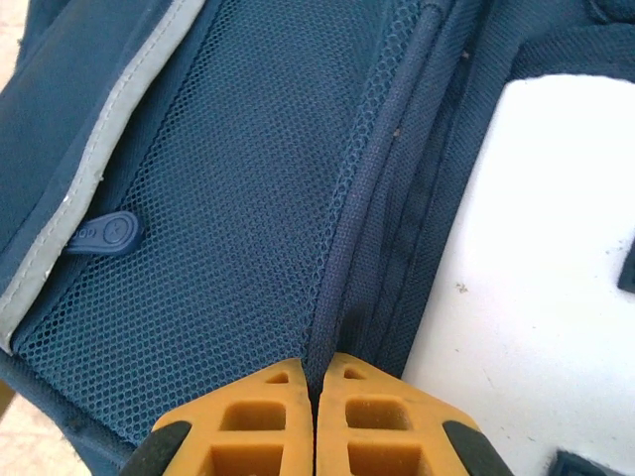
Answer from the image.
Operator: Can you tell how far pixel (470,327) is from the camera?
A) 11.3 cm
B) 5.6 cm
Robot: A
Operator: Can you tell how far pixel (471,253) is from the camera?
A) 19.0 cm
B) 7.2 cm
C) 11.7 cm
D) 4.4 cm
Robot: C
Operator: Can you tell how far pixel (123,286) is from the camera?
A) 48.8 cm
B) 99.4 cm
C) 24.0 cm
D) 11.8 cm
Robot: D
